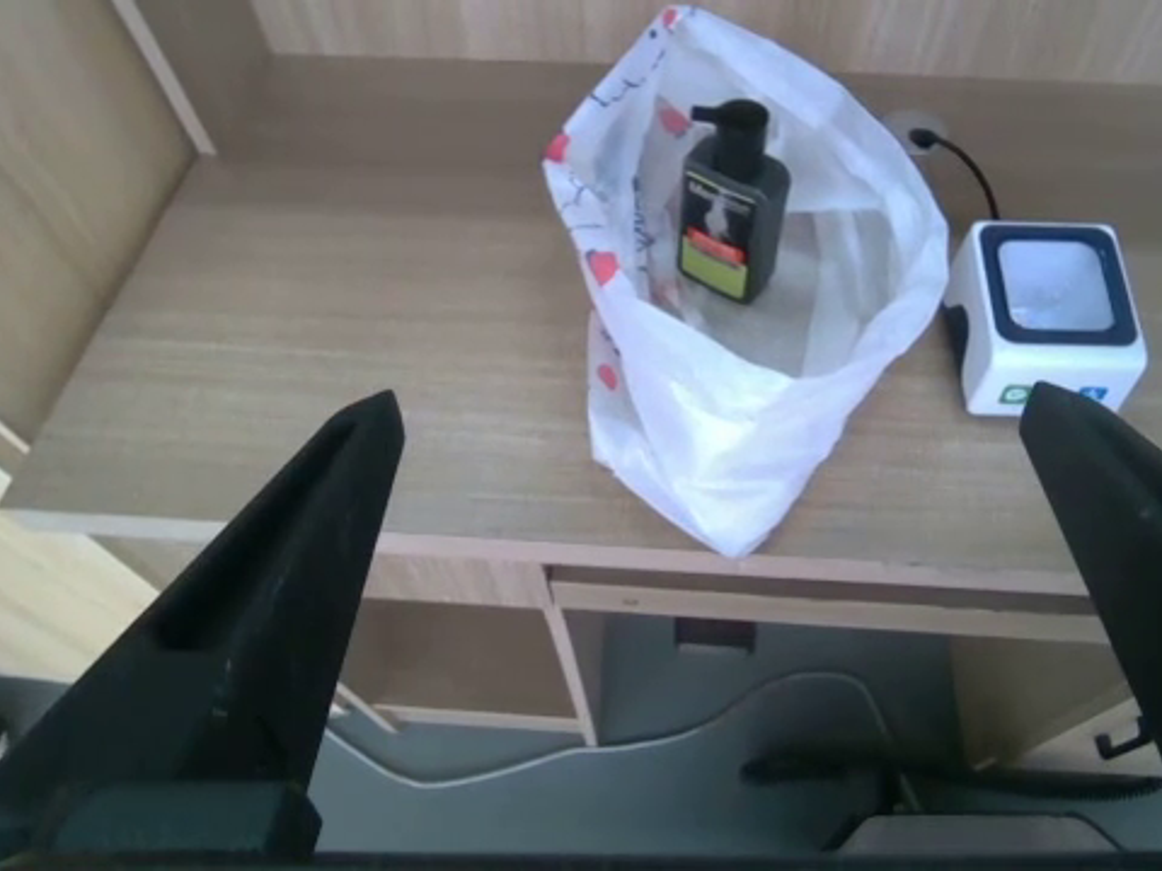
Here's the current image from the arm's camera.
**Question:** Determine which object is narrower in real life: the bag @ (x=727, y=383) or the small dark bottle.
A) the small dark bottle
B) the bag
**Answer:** A

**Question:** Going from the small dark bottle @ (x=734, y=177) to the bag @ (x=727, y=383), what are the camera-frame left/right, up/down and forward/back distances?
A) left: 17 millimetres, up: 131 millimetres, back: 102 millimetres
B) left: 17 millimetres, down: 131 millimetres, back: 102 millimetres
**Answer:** B

